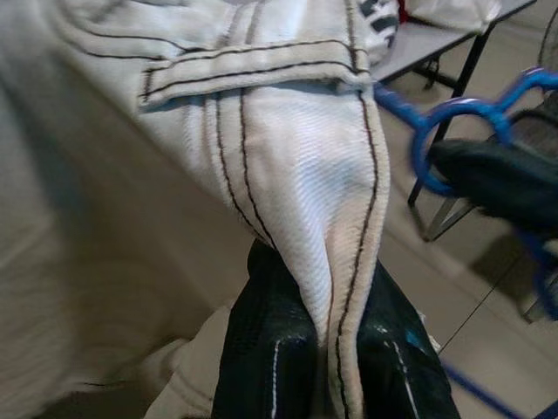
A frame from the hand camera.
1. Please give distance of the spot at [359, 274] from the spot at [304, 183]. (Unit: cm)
Approximately 2.0 cm
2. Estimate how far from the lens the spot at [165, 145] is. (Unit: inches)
Approximately 3.4 in
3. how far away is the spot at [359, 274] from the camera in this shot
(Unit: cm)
Approximately 6.4 cm
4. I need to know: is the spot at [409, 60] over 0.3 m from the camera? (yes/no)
Yes
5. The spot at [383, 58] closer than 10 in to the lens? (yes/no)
No
